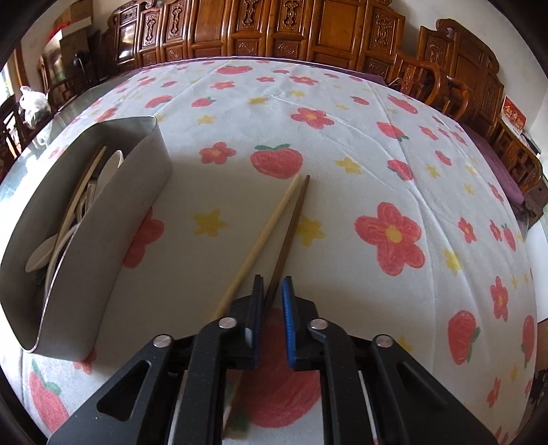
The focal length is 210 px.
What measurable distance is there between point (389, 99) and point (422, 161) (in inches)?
9.06

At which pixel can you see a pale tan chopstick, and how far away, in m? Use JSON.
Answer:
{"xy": [264, 240], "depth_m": 0.145}

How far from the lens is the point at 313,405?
0.299ft

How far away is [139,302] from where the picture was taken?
0.383 ft

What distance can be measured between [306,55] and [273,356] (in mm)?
1218

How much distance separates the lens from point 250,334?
74mm

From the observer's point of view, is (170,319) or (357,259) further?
(357,259)

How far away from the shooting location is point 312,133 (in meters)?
0.222

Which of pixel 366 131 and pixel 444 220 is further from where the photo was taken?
pixel 366 131

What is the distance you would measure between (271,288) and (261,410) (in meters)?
0.079

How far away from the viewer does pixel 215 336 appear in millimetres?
69

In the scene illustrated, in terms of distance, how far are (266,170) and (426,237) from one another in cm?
16.1

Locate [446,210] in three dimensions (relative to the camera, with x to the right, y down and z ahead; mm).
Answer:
(195, -23, 177)

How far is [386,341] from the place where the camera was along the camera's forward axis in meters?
0.065

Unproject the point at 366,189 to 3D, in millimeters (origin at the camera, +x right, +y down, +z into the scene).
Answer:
(88, -39, 180)

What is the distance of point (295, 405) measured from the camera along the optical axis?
3.59 inches

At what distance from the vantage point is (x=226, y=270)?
0.134m

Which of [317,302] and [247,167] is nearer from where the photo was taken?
[317,302]

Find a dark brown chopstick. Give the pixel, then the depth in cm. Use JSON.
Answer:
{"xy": [291, 233], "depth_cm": 15.1}
